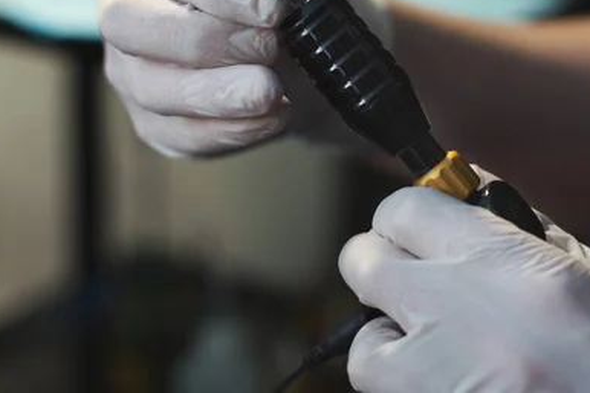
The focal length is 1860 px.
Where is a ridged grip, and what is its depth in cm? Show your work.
Position in the image: (355, 72)
Edges: (301, 6), (411, 142)
Apparent size = √((411 - 301)² + (142 - 6)²) = 175 px
Real size ≈ 6.1 cm
Distance from the camera = focal length · real size / apparent size = 1860 · 6.1 / 175 = 64.8 cm
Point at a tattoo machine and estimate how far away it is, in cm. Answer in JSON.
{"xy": [375, 107], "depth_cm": 65.0}
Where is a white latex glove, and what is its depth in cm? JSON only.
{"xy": [210, 37], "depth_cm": 70.8}
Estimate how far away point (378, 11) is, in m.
0.810
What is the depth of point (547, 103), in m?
0.917
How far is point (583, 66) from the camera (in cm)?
93.7
